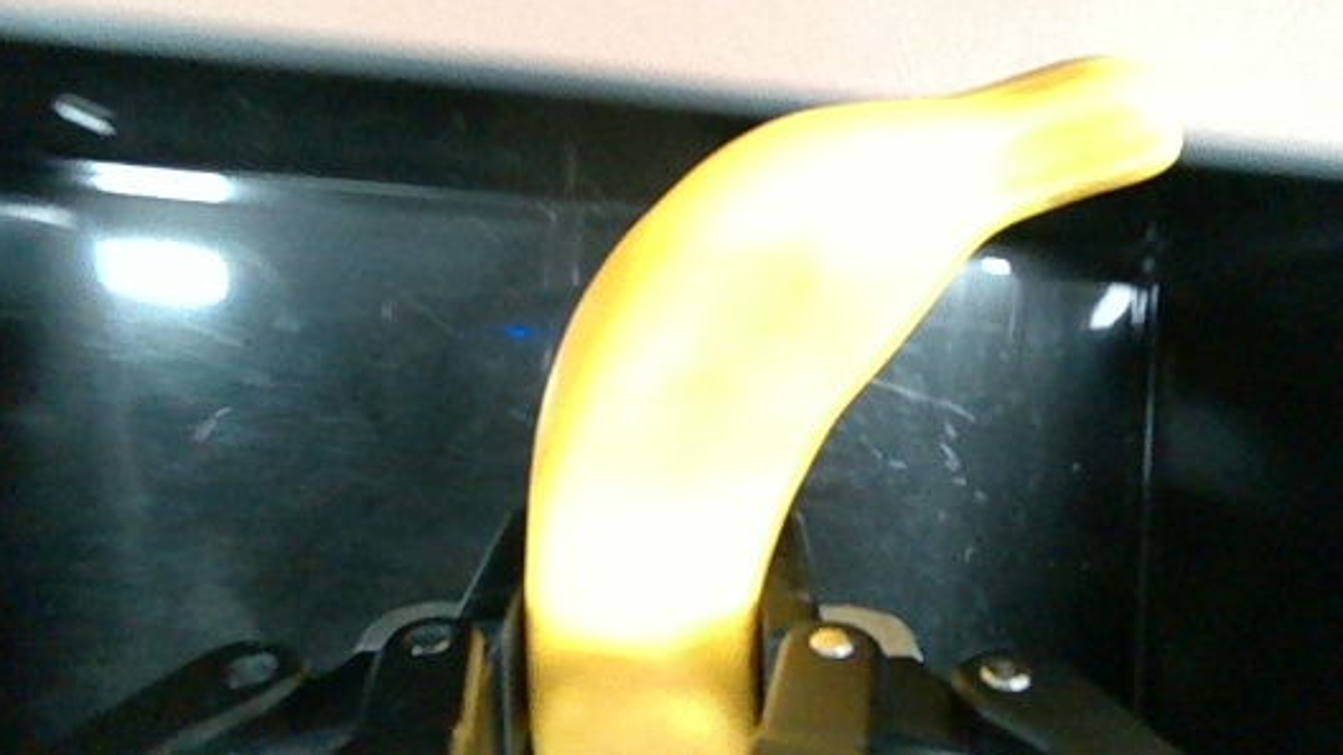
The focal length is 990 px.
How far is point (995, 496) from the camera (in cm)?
25.1
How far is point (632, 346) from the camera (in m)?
0.12
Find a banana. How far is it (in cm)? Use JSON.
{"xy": [761, 296], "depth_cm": 12.0}
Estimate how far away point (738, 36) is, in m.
0.25
